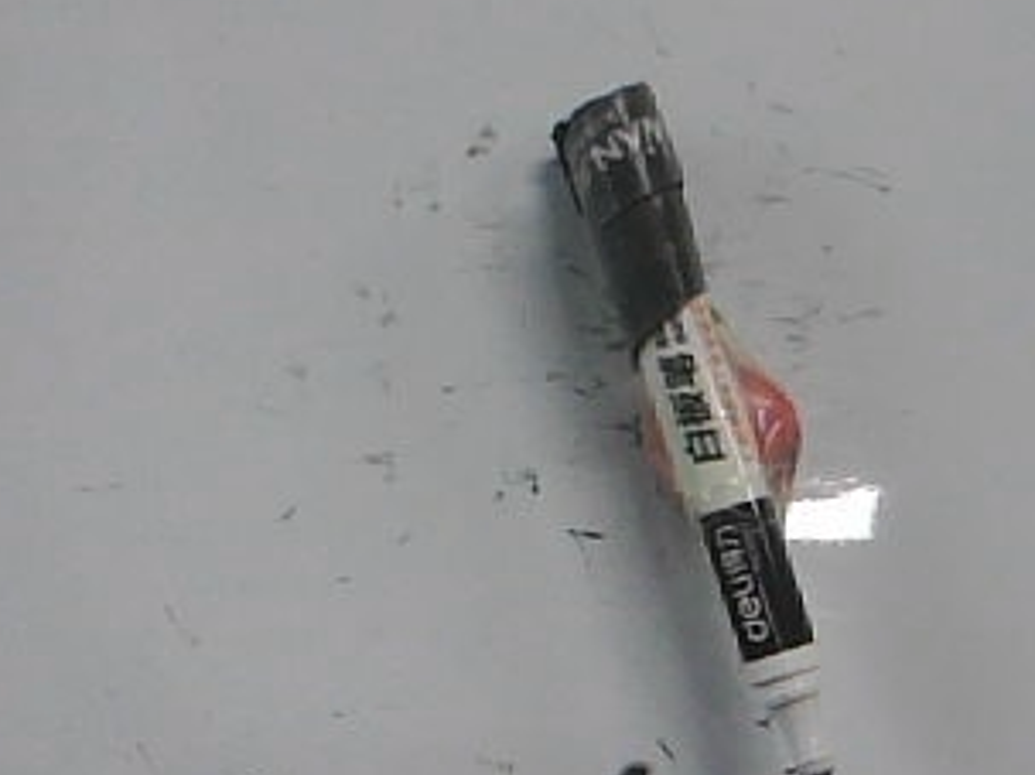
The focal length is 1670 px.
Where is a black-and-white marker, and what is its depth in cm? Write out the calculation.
Pixel: (701, 459)
Opposite edges: (598, 99), (815, 710)
Size in the image = √((815 - 598)² + (710 - 99)²) = 648 px
Real size ≈ 11.9 cm
Distance = focal length × real size / size in the image = 1670 × 11.9 / 648 = 30.7 cm
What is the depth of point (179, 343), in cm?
33.4
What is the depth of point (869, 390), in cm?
32.9
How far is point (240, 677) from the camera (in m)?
0.330
